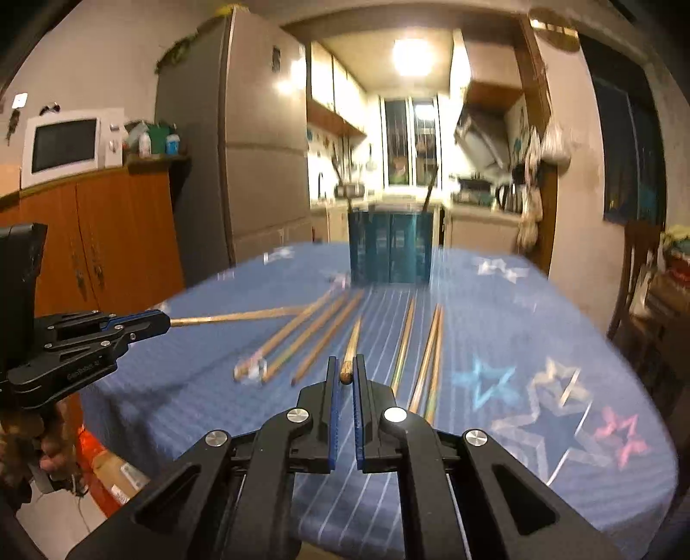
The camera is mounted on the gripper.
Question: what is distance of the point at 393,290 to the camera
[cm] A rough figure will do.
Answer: roughly 46 centimetres

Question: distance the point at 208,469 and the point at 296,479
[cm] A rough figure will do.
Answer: roughly 12 centimetres

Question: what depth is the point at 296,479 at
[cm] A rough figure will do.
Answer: roughly 14 centimetres

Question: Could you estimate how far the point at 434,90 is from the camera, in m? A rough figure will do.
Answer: roughly 2.58 metres

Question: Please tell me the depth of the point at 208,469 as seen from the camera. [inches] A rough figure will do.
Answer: roughly 2 inches

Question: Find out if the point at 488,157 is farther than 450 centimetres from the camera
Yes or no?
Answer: no

